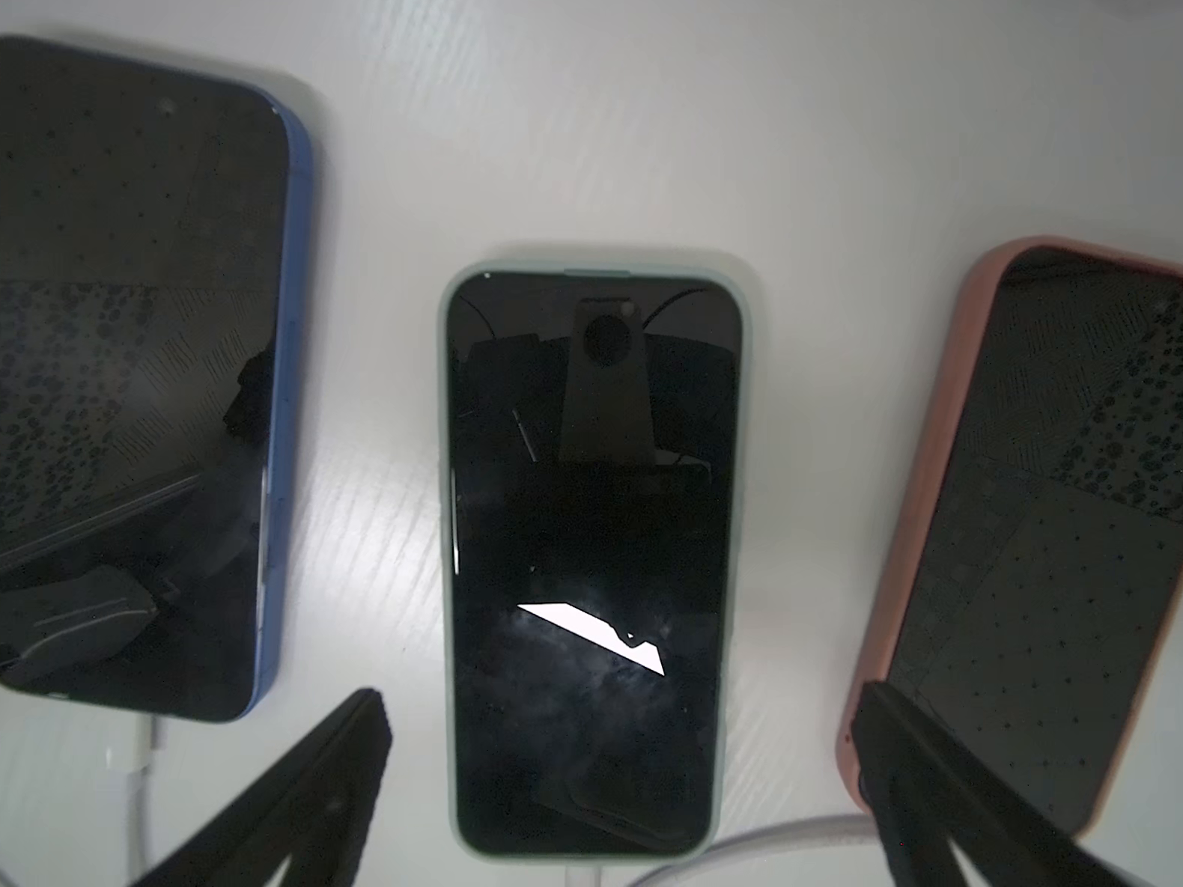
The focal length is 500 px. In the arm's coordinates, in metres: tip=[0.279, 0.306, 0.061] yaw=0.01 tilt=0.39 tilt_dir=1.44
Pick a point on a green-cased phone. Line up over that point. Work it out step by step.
Green-cased phone: at (590, 564)
Where the gripper would land: (612, 624)
Offset right in the image ≈ -0.006 m
Offset up in the image ≈ 0.015 m
Image right, in the arm's axes = (cos(yaw), sin(yaw)) = (cos(0.01), sin(0.01)) = (1.000, 0.010)
Image up, in the arm's axes = (-sin(yaw), cos(yaw)) = (-0.010, 1.000)
Move = offset right × image right + offset up × image up = -0.006 × (1.000, 0.010) + 0.015 × (-0.010, 1.000) = (-0.006, 0.015) m
New position = tip + move = (0.279, 0.306) + (-0.006, 0.015) = (0.273, 0.321) m
Length of the move = √((-0.006)² + 0.015²) = 0.016 m
Lined up to begin with (within 0.02 m)? 0.016 < 0.02, so yes
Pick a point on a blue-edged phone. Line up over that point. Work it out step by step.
Blue-edged phone: at (123, 379)
Where the gripper would land: (612, 624)
Offset right in the image ≈ -0.117 m
Offset up in the image ≈ 0.058 m
Image right, in the arm's axes = (cos(yaw), sin(yaw)) = (cos(0.01), sin(0.01)) = (1.000, 0.010)
Image up, in the arm's axes = (-sin(yaw), cos(yaw)) = (-0.010, 1.000)
Move = offset right × image right + offset up × image up = -0.117 × (1.000, 0.010) + 0.058 × (-0.010, 1.000) = (-0.118, 0.057) m
New position = tip + move = (0.279, 0.306) + (-0.118, 0.057) = (0.161, 0.363) m
Length of the move = √((-0.118)² + 0.057²) = 0.131 m
Lined up to begin with (within 0.02 m)? 0.131 ≥ 0.02, so no
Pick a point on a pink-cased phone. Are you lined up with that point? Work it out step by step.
Pink-cased phone: at (1072, 533)
Where the gripper would land: (612, 624)
Offset right in the image ≈ 0.119 m
Offset up in the image ≈ 0.022 m
Image right, in the arm's axes = (cos(yaw), sin(yaw)) = (cos(0.01), sin(0.01)) = (1.000, 0.010)
Image up, in the arm's axes = (-sin(yaw), cos(yaw)) = (-0.010, 1.000)
Move = offset right × image right + offset up × image up = 0.119 × (1.000, 0.010) + 0.022 × (-0.010, 1.000) = (0.119, 0.023) m
New position = tip + move = (0.279, 0.306) + (0.119, 0.023) = (0.398, 0.329) m
Length of the move = √(0.119² + 0.023²) = 0.121 m
Lined up (within 0.02 m)? 0.121 ≥ 0.02, so no
